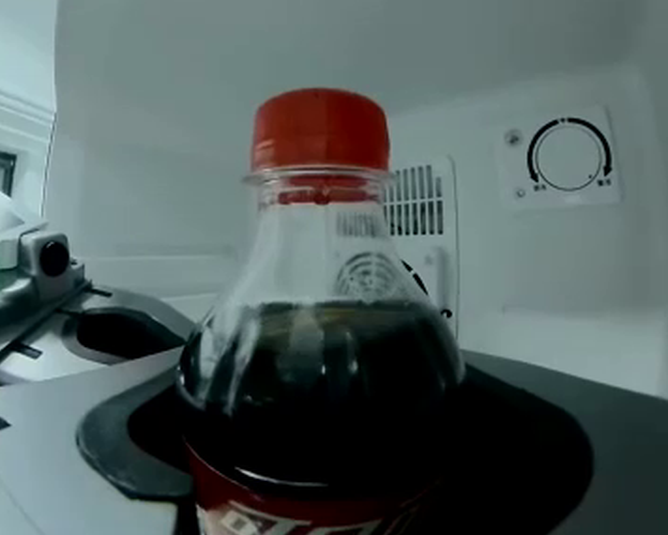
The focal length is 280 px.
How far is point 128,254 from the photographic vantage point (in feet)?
0.73

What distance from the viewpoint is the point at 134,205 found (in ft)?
0.72

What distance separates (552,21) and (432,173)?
11.0cm

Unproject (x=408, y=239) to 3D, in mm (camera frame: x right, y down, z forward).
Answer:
(50, -18, 188)

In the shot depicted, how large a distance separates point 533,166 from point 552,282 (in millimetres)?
64

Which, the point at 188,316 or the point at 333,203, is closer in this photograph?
the point at 333,203

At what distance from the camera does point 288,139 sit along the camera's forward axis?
0.08 meters

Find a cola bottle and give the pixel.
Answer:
(321, 288)

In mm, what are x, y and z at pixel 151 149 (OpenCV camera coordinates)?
(-167, -101, 213)

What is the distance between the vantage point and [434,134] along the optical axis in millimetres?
167

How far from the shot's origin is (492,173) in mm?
148

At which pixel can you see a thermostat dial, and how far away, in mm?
(567, 156), 118 mm

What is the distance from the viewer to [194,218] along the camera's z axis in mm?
263

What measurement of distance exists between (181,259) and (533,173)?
295 mm

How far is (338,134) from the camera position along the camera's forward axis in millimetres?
82

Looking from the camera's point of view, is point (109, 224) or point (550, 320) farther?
point (109, 224)

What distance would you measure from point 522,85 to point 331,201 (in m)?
0.14

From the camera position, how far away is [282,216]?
0.09m

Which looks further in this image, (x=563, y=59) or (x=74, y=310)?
(x=74, y=310)
